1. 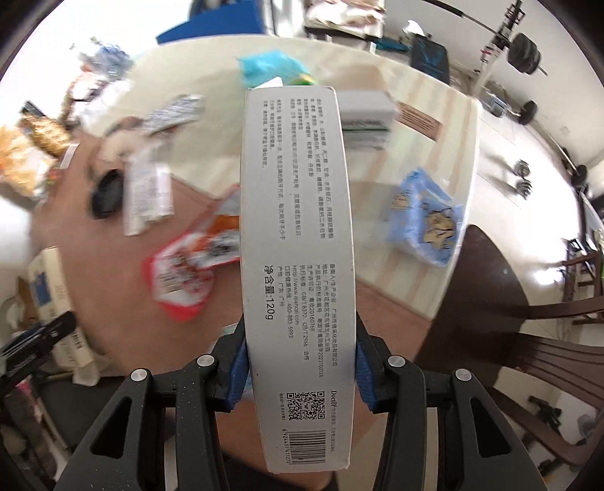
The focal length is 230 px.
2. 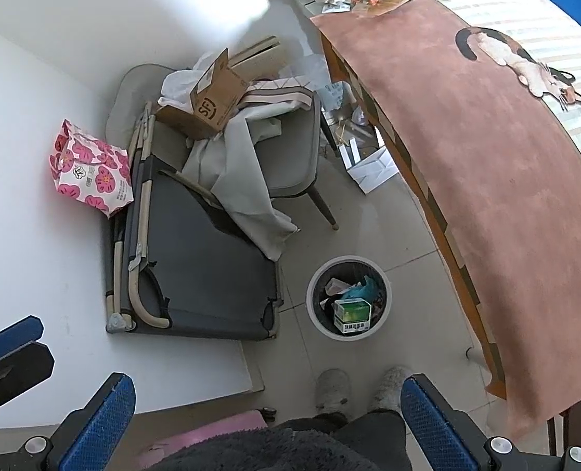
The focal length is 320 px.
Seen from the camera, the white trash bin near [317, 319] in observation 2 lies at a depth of 89.8cm.
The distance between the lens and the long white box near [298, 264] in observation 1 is 9.0cm.
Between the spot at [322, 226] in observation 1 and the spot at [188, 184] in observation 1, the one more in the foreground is the spot at [322, 226] in observation 1.
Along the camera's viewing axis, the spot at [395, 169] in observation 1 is 24.5cm out.
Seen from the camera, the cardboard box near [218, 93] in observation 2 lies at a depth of 79.3cm.
